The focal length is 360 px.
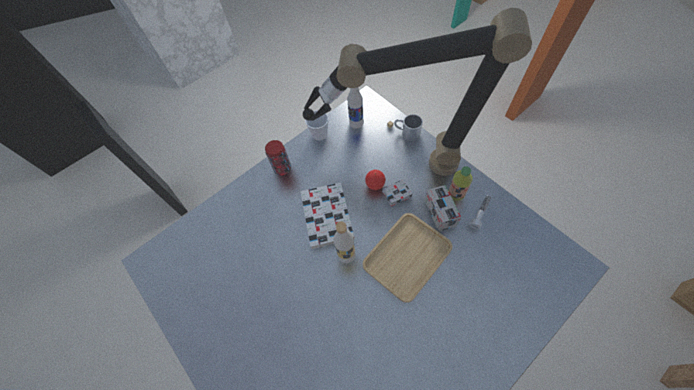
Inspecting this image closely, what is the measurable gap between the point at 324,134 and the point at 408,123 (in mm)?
330

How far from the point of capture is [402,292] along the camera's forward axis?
1108 millimetres

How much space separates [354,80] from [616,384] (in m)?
1.968

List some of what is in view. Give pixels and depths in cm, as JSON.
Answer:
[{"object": "jar", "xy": [278, 157], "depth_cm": 124.8}, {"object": "tray", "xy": [407, 257], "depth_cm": 116.1}, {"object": "cup", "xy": [317, 123], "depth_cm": 142.5}, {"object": "mug", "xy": [411, 123], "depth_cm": 139.8}]

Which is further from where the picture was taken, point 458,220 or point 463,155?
point 463,155

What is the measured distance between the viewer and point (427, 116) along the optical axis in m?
2.655

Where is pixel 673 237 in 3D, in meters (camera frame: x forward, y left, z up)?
(2.095, -1.919, -0.253)

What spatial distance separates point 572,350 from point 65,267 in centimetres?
299.8

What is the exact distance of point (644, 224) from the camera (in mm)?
2145

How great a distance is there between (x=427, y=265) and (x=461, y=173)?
315mm

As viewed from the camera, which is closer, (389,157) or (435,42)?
(435,42)

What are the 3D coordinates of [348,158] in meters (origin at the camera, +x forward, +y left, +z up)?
(1.369, -0.004, 0.141)

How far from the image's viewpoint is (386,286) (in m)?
1.108

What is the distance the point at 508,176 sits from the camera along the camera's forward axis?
2.366 metres

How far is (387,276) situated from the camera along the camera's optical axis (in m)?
1.135

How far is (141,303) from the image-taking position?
2110mm

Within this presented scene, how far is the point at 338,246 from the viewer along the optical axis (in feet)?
3.434

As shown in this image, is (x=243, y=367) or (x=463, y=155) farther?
(x=463, y=155)
